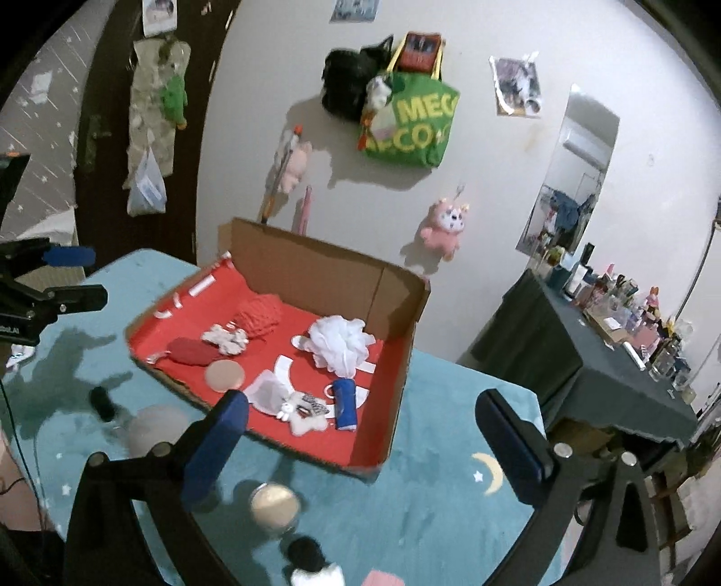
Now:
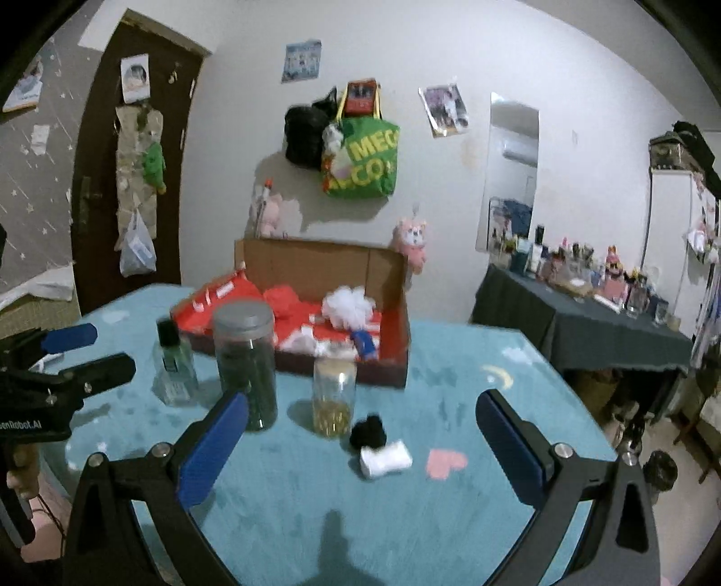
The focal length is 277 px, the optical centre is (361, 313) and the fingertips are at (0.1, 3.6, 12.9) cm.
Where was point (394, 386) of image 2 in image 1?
[362, 479]
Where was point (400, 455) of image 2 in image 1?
[333, 583]
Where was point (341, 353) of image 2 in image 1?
[312, 420]
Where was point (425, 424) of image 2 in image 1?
[379, 538]
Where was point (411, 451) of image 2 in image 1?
[348, 575]
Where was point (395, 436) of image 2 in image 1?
[337, 554]
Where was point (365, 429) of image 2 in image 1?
[301, 551]
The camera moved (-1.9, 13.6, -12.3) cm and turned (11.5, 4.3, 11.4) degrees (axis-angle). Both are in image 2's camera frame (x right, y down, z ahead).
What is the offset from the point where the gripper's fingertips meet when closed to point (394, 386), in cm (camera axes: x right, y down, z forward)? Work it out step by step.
Match in image 1: (362, 479)
Lens distortion: too large to triangulate
Depth by eye ≈ 34.8 cm
Right of the camera ≈ 4.3 cm
Down from the camera ≈ 9.4 cm
From the fingertips = (right, down, depth) - fingertips = (4.3, 9.4, 34.8) - (0.1, 3.6, 12.9) = (4.2, 5.8, 21.9) cm
Between the fingers? no
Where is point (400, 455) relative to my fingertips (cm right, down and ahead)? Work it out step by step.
Match in image 1: (333, 583)
Lens distortion: too large to triangulate
Depth by eye ≈ 22.6 cm
Right of the camera ≈ 3.6 cm
Down from the camera ≈ 13.0 cm
From the fingertips = (right, down, depth) - fingertips = (3.6, 13.0, 22.6) - (0.1, 3.6, 12.9) = (3.5, 9.4, 9.7) cm
Between the fingers? no
